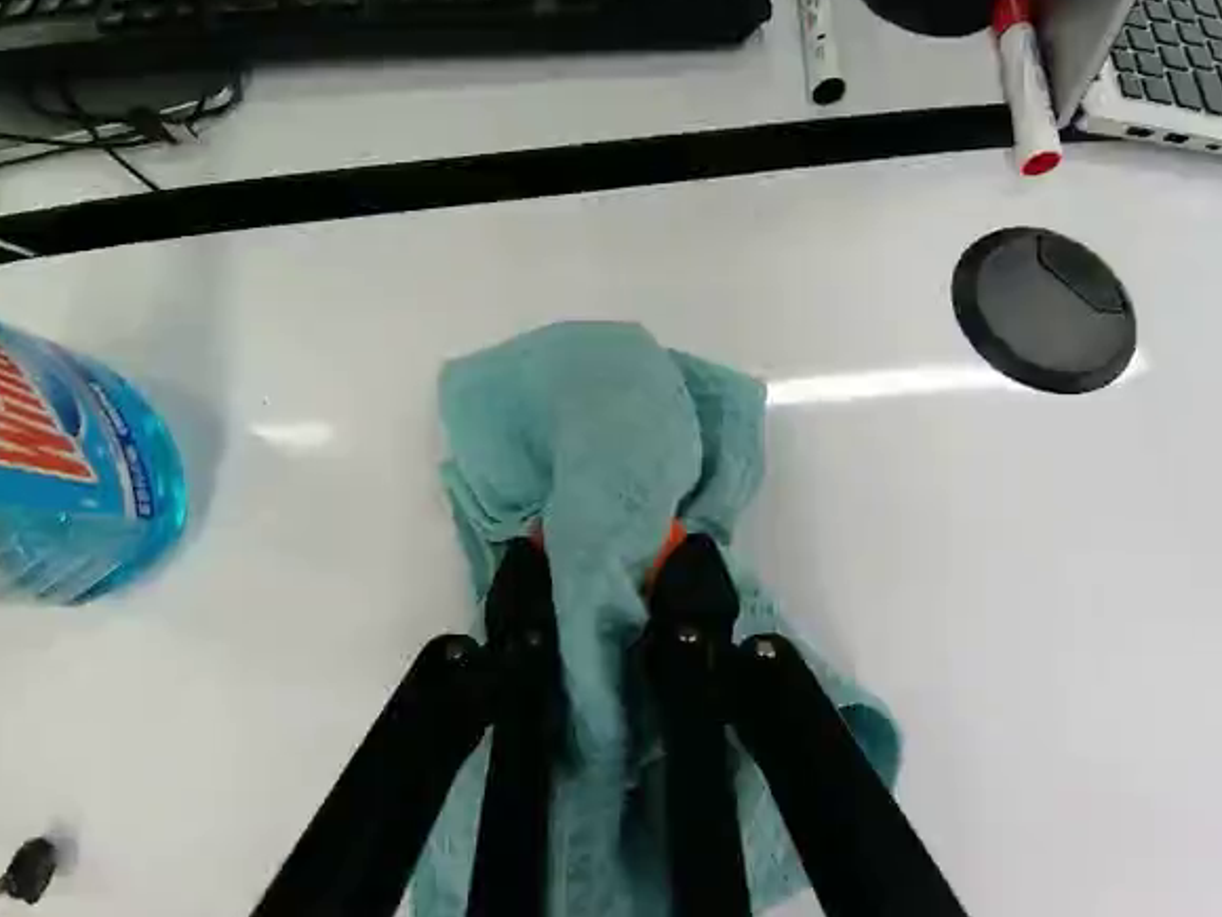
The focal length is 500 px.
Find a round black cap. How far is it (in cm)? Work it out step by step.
Position in the image: (1041, 308)
Endpoints: (976, 242), (1113, 379)
Apparent size = √((1113 - 976)² + (379 - 242)²) = 194 px
Real size ≈ 9.1 cm
Distance = focal length × real size / apparent size = 500 × 9.1 / 194 = 23.5 cm
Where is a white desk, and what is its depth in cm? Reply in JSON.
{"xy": [1092, 627], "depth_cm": 20.3}
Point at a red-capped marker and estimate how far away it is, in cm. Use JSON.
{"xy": [1029, 89], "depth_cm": 25.6}
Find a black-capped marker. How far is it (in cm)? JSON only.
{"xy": [818, 26], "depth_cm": 26.5}
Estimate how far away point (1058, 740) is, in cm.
19.2
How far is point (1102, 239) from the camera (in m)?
0.253
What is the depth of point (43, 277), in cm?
25.3
